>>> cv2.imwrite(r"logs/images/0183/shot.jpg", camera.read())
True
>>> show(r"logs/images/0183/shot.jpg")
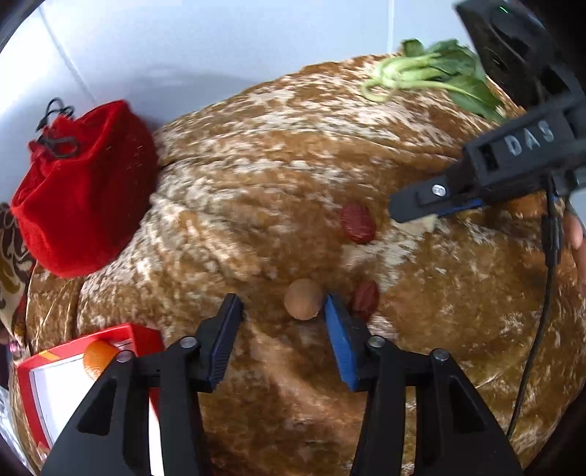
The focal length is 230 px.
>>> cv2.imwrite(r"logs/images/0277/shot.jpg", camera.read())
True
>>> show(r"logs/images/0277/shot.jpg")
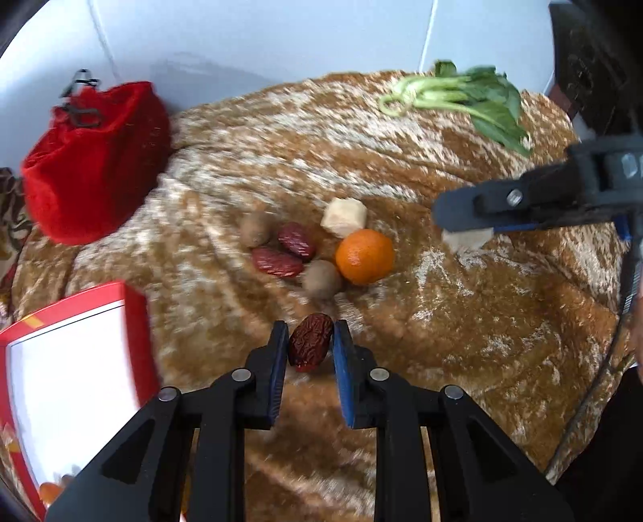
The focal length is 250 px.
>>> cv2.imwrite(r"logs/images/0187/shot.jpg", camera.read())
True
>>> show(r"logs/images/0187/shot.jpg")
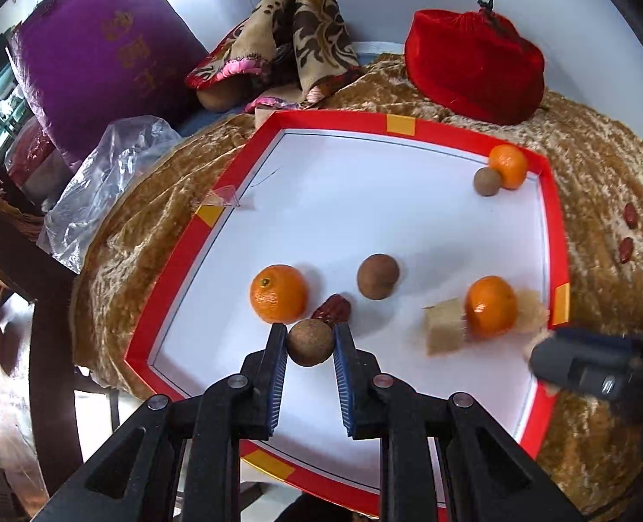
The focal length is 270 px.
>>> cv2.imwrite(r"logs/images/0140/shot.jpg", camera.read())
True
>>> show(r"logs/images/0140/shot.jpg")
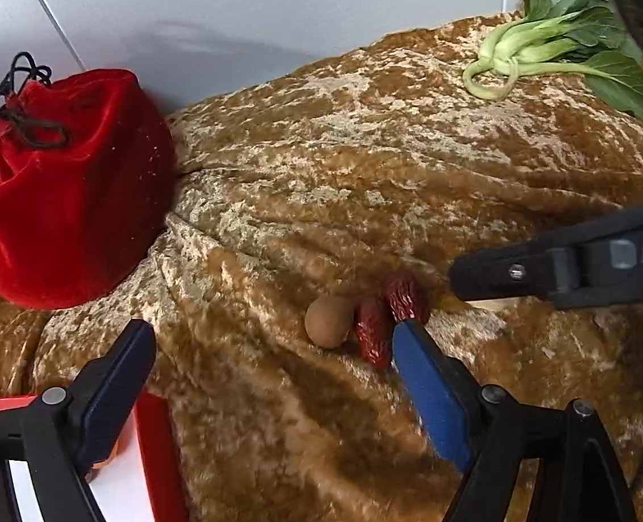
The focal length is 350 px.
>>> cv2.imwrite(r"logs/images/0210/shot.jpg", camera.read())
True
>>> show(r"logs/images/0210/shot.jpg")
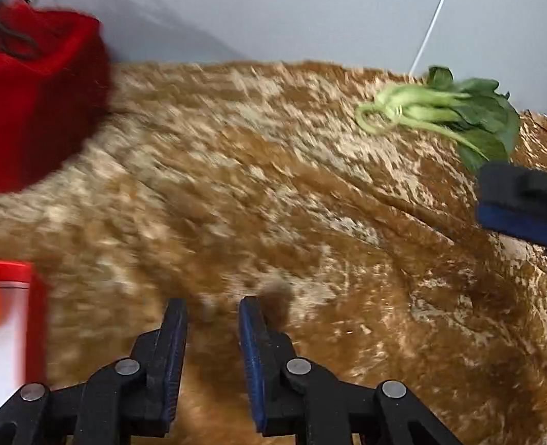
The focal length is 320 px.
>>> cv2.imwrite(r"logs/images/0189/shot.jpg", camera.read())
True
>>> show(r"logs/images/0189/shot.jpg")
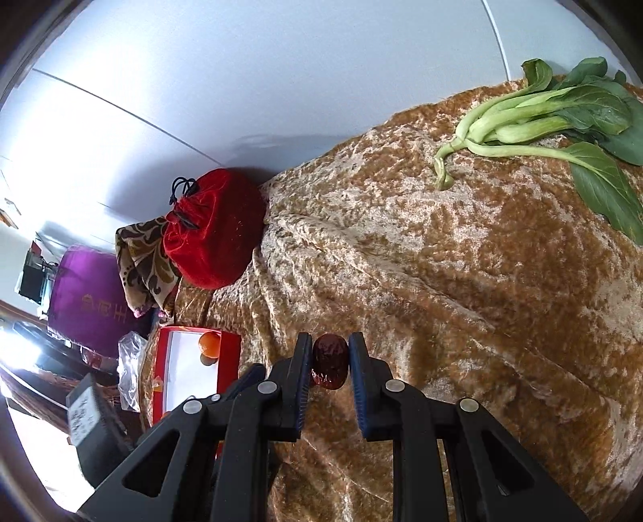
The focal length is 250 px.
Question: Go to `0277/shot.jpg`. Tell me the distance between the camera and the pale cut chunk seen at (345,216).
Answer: about 5.7 inches

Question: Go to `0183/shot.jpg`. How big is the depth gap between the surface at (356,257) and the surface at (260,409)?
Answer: about 1.3 inches

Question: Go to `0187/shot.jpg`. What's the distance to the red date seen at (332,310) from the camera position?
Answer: about 5.7 inches

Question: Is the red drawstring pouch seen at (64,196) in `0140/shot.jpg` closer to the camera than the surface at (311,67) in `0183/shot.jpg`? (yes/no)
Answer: yes

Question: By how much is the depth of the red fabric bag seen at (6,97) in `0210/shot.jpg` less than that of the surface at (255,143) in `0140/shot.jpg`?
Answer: 3.6 inches

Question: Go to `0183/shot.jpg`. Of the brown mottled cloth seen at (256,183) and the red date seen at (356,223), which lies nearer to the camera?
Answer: the red date

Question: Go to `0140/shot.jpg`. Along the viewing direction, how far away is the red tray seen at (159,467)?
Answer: about 4.5 inches

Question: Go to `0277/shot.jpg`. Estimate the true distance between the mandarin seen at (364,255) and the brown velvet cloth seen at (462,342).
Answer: about 3.5 inches

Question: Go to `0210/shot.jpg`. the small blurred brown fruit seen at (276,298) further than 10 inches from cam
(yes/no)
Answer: no

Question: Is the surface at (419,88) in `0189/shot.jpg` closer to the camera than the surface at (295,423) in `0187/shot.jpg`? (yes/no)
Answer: no

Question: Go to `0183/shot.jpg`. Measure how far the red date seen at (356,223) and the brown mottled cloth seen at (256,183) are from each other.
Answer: about 2.9 inches

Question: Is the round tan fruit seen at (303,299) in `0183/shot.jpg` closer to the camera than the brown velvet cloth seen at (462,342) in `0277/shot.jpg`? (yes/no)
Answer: yes

